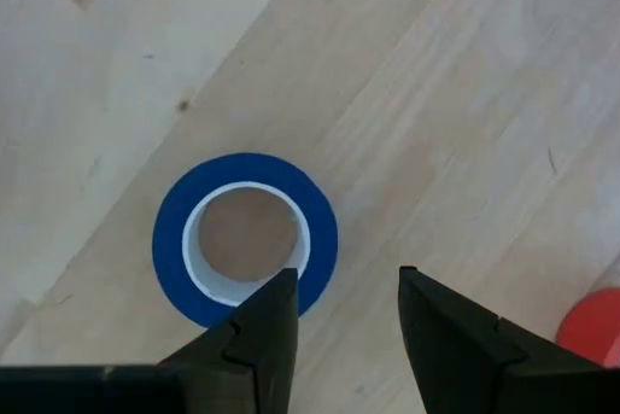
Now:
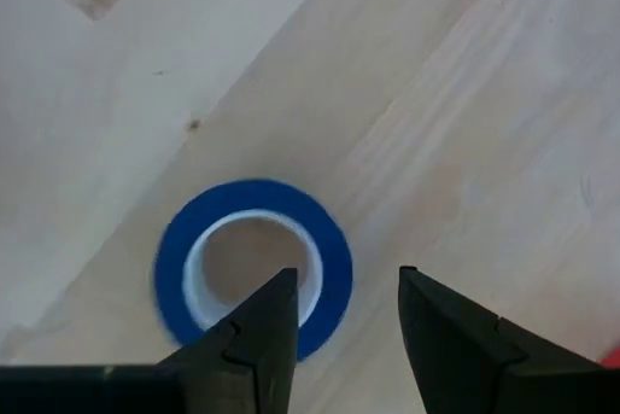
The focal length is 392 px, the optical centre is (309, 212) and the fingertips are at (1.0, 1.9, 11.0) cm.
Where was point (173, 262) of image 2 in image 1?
[170, 235]
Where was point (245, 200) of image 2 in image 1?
[235, 173]
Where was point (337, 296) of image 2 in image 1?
[324, 263]
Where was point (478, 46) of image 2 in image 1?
[447, 28]
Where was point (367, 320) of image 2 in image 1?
[353, 286]
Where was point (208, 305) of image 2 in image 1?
[204, 274]
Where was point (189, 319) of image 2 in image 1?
[188, 285]
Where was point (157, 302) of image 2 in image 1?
[157, 271]
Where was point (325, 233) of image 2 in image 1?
[311, 203]
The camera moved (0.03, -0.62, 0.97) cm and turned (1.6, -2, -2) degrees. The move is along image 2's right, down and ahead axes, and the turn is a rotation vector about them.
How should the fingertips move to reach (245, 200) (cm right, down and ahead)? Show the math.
In image 1: (235, 173)
Lens distortion: small
With the camera's turn undone = (235, 173) rotated by (-1.6, 2, 2) degrees = (250, 182)
Shift in y = 182 − 200 = -18 px
Pixels from centre = 182 − 212 = -30 px
Depth = (focal length × move down − pixels from centre × move ahead) / shift = (392 × (-0.62) − (-30) × 0.97) / (-18) = (-243.04 − (-29.1)) / (-18) = -213.94 / (-18) = 11.9 cm
Right of the camera = (x − centre x) × depth / focal length = (245 − 309) × 11.9 / 392 = -1.9 cm
Down from the camera = (y − centre y) × depth / focal length = (200 − 212) × 11.9 / 392 = -0.4 cm
Offset = (right, down, depth) − fingertips = (-1.9, -0.4, 11.9) − (1.0, 1.9, 11.0) = (-2.9, -2.3, 0.9) cm
Between the fingers? no
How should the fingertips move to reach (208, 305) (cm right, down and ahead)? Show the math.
In image 1: (204, 274)
Lens distortion: small
With the camera's turn undone = (204, 274) rotated by (-1.6, 2, 2) degrees = (216, 281)
Shift in y = 281 − 305 = -24 px
Pixels from centre = 281 − 212 = 69 px
Depth = (focal length × move down − pixels from centre × move ahead) / shift = (392 × (-0.62) − 69 × 0.97) / (-24) = (-243.04 − 66.93) / (-24) = -309.97 / (-24) = 12.9 cm
Right of the camera = (x − centre x) × depth / focal length = (208 − 309) × 12.9 / 392 = -3.3 cm
Down from the camera = (y − centre y) × depth / focal length = (305 − 212) × 12.9 / 392 = 3.1 cm
Offset = (right, down, depth) − fingertips = (-3.3, 3.1, 12.9) − (1.0, 1.9, 11.0) = (-4.3, 1.2, 1.9) cm
Between the fingers? maybe
